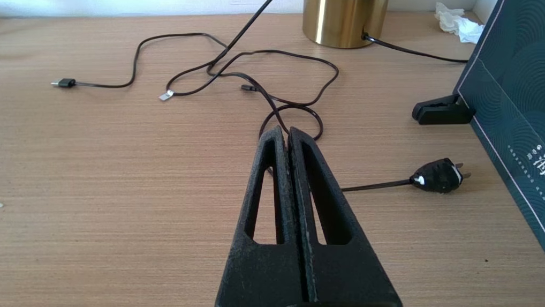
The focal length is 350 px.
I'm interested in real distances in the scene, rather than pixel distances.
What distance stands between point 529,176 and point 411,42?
0.269 m

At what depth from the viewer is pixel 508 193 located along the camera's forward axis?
13.27 inches

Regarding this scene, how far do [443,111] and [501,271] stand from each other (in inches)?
6.89

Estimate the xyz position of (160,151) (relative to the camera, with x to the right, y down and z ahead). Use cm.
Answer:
(-11.9, -0.2, 36.4)

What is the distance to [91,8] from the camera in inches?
21.68

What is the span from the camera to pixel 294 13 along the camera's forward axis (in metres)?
0.571

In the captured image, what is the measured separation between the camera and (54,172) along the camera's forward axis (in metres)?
0.342

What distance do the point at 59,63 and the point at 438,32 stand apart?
0.559 meters

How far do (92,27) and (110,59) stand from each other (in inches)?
4.19

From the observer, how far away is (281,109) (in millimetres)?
404

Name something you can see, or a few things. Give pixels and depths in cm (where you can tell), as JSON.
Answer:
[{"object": "black plug", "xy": [437, 176], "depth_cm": 32.9}, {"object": "thin black cables", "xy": [234, 64]}]

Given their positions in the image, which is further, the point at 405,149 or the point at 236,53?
the point at 236,53

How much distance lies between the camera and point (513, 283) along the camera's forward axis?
10.96 inches

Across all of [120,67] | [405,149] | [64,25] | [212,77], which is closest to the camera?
[405,149]

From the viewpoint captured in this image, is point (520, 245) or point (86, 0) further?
point (86, 0)

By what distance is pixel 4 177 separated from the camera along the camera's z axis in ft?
1.101

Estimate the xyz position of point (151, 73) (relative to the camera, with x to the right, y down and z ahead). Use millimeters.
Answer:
(-163, -108, 457)

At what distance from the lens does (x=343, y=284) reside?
0.071 meters
